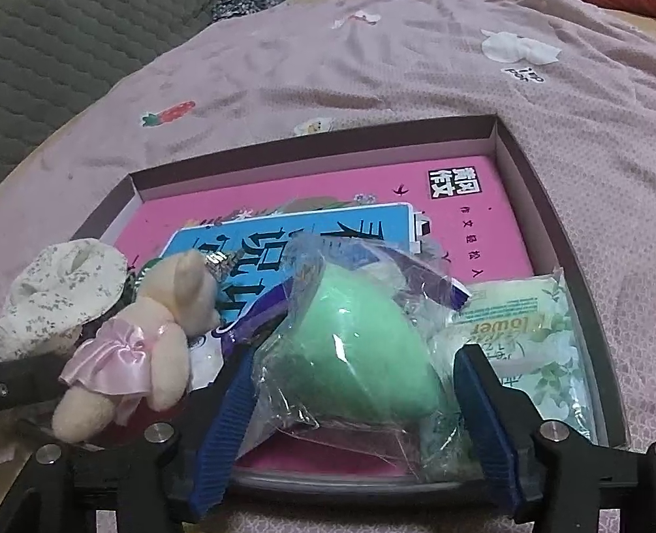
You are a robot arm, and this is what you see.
**Question:** Compute the norm of the vector from the spot at pixel [200, 124] to the spot at pixel [603, 449]. Measure in centimeters. Round it. Number only.
**Answer:** 43

**Question:** Is the spot at pixel [643, 366] located more distant from the camera compared to the spot at pixel [200, 124]?
**Answer:** no

**Question:** How far is the spot at pixel [252, 276] from where the picture was taken in centimeters? Round it. Number only.
**Answer:** 22

**Question:** Report the depth value at the spot at pixel [603, 449]. Measure in centimeters. Round it. Number only.
**Answer:** 6

**Question:** Based on this photo, what's the distance between the spot at pixel [643, 366] and the spot at pixel [154, 130] in centimeters? Round it. Number only.
**Answer:** 49

**Question:** How much extra depth does the spot at pixel [149, 231] have over the spot at pixel [301, 277] in centimeters? Round it. Number only.
**Answer:** 16

